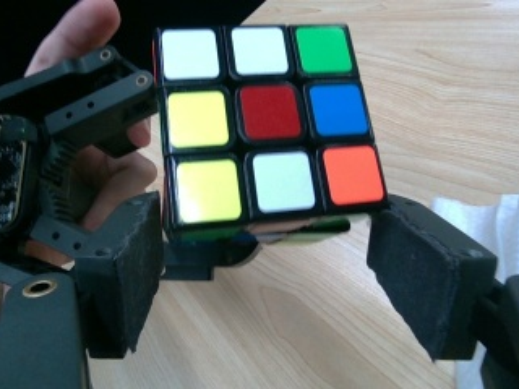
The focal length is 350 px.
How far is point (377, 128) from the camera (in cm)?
25.5
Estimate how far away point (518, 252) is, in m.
0.165
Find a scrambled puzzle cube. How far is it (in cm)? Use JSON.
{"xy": [273, 167], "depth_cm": 10.6}
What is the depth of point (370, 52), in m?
0.312
